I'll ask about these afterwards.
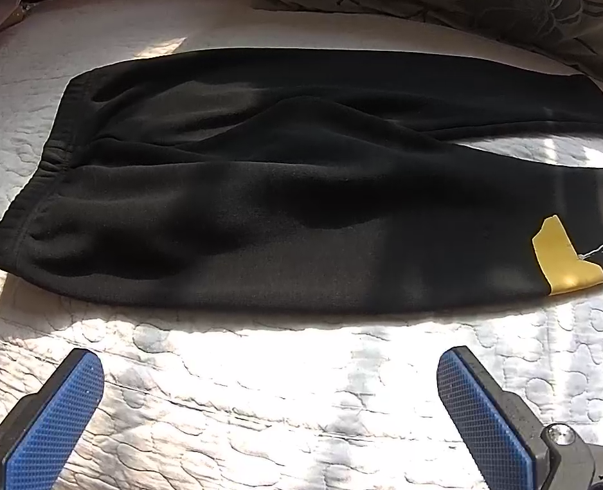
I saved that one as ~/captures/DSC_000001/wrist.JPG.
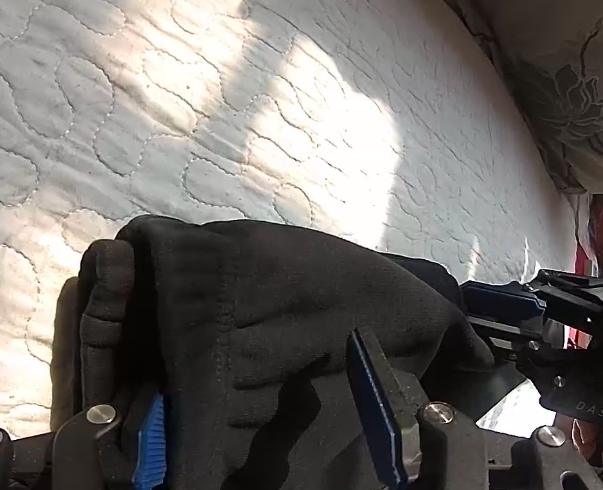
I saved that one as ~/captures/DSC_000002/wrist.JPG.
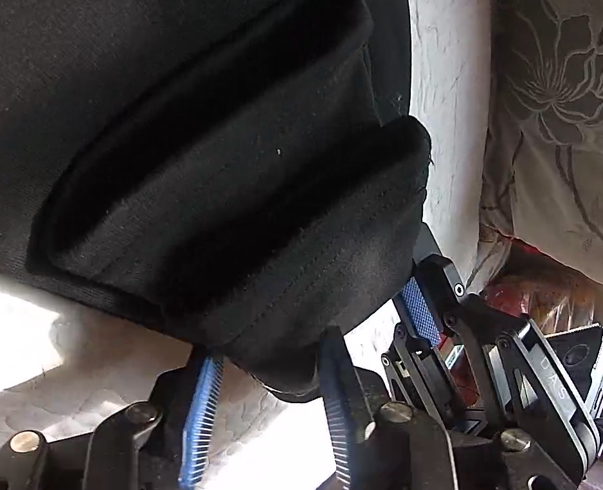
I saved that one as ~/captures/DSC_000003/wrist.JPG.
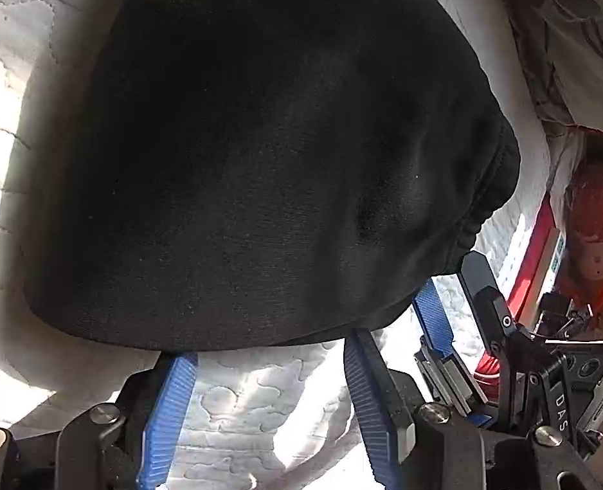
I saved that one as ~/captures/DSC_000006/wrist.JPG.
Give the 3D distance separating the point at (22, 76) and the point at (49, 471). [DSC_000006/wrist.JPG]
10.3 cm.
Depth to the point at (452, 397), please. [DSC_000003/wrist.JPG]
19.9 cm.
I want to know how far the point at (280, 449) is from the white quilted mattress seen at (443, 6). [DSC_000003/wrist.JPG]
35.2 cm.
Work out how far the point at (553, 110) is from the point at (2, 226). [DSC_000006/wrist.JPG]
58.2 cm.
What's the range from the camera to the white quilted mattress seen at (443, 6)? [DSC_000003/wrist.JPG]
20.2 cm.
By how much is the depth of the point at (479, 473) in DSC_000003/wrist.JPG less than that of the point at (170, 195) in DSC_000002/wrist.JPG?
5.8 cm.
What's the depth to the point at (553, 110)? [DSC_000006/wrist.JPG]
43.7 cm.
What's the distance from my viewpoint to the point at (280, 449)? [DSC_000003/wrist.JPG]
30.3 cm.
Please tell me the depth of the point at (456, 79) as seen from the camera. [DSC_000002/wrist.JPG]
30.7 cm.
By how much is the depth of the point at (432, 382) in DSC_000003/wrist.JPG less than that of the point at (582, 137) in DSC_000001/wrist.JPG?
11.0 cm.
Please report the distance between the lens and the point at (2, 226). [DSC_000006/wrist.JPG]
9.3 cm.
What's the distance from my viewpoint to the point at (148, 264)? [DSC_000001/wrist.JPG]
20.6 cm.
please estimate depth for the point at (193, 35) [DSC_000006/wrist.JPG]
7.8 cm.
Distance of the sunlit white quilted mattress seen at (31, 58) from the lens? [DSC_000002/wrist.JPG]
8.9 cm.
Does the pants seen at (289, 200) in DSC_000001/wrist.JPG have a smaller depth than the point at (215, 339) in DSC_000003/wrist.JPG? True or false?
False.
